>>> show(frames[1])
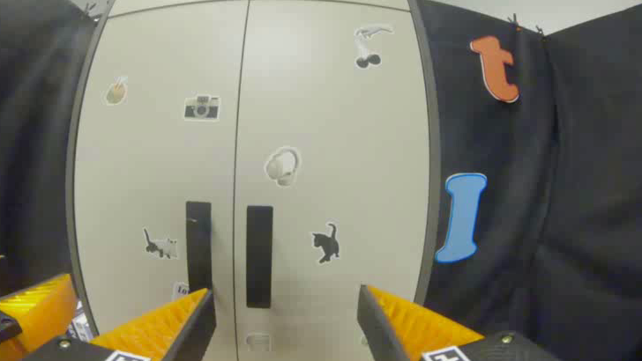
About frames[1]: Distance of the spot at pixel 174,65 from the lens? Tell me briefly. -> Estimated at 11.9 inches.
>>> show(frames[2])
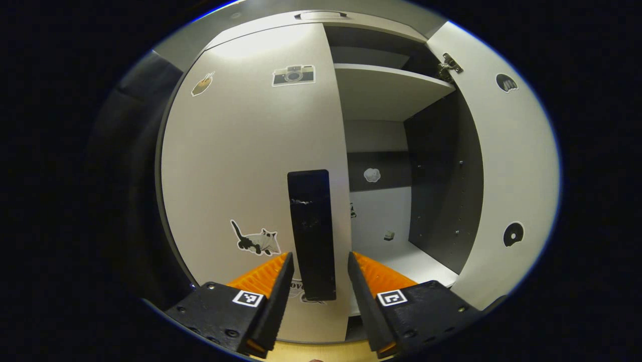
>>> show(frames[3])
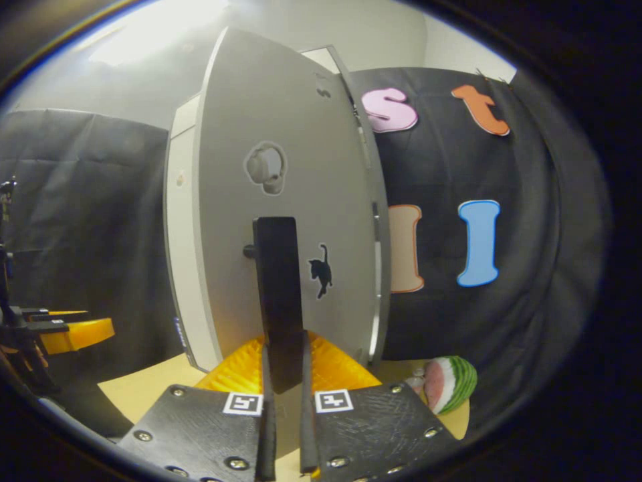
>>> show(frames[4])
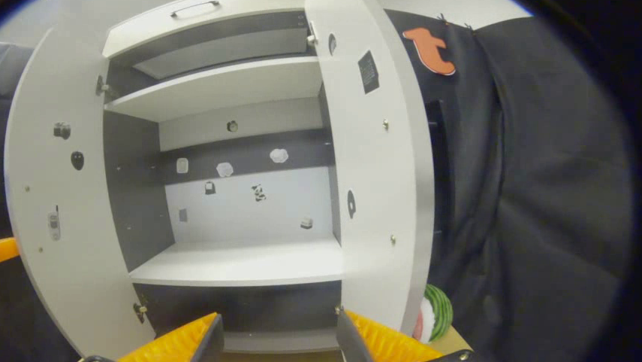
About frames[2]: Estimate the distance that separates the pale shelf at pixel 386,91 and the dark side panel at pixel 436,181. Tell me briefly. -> About 10.1 inches.
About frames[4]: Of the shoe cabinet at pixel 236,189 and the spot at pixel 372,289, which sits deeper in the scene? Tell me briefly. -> The shoe cabinet at pixel 236,189 is deeper.
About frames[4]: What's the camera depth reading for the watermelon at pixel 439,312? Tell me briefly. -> Estimated at 20.8 inches.
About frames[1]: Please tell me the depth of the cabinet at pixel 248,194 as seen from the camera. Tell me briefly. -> Roughly 12.4 inches from the viewpoint.
